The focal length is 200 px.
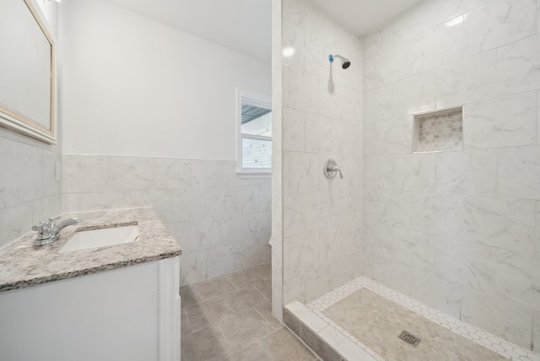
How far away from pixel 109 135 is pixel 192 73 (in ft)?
3.33

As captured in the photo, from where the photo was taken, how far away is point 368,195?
2.00 metres

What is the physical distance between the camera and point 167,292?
80 cm

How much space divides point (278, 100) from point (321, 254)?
1.34 meters

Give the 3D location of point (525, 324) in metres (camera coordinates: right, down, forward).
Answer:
(1.54, 0.86, 1.18)

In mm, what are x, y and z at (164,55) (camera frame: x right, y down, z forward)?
(-1040, -1236, 1938)

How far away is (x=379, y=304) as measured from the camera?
164 cm

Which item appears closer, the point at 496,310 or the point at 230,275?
the point at 496,310

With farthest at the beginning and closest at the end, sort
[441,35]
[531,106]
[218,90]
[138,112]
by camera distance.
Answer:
[218,90] > [138,112] > [441,35] > [531,106]

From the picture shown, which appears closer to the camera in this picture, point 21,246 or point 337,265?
point 21,246

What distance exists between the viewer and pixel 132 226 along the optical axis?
133 cm

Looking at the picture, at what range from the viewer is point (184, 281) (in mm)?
2041

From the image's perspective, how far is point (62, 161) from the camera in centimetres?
154

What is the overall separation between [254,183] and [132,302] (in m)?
1.84

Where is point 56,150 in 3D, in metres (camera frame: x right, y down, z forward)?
(-1.54, -0.21, 1.41)

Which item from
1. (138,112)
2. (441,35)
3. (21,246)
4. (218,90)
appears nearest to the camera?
(21,246)

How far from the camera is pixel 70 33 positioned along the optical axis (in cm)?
157

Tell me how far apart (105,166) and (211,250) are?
1.29 m

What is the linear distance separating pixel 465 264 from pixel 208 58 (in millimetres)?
2945

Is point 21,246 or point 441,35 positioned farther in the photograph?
point 441,35

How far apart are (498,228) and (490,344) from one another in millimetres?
722

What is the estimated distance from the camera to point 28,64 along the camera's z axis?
3.31 feet

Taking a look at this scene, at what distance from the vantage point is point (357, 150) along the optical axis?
197 centimetres
